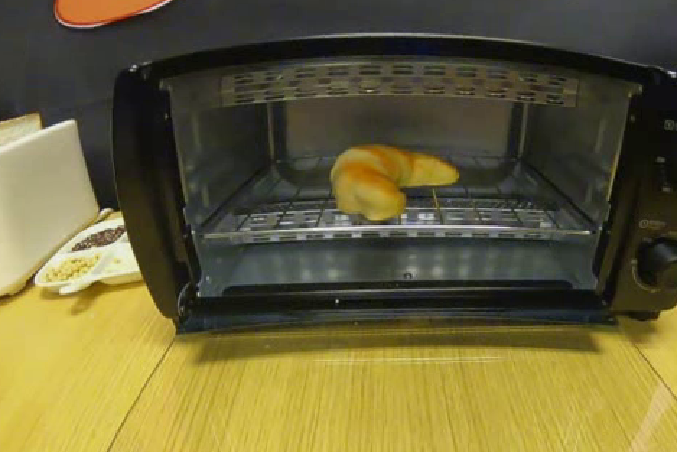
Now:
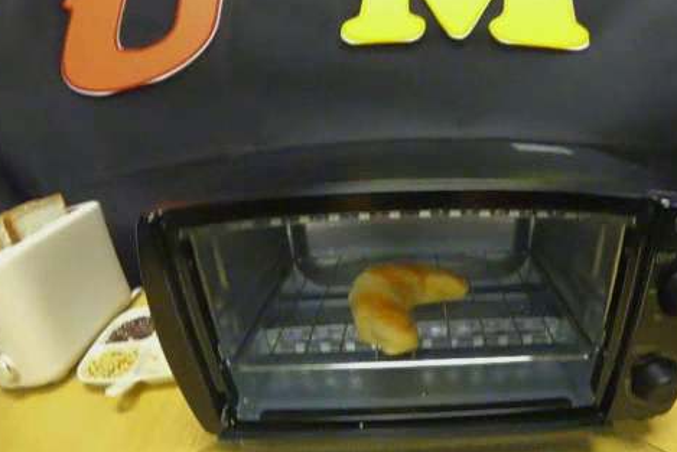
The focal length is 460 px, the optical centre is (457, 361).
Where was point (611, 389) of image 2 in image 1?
[615, 271]
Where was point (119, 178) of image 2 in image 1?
[100, 103]
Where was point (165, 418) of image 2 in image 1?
[121, 315]
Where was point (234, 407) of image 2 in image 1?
[195, 286]
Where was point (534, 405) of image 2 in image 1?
[530, 285]
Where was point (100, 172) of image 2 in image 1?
[81, 98]
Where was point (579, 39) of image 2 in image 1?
out of view
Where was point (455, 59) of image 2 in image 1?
out of view
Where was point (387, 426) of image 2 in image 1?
[366, 308]
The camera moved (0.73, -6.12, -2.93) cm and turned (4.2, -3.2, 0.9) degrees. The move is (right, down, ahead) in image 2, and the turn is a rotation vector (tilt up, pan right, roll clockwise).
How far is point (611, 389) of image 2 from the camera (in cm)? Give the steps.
In image 1: (615, 271)
Lens distortion: too large to triangulate
Depth ≈ 27.7 cm
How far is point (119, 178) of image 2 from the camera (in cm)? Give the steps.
In image 1: (100, 103)
Lens distortion: too large to triangulate
Depth ≈ 46.4 cm
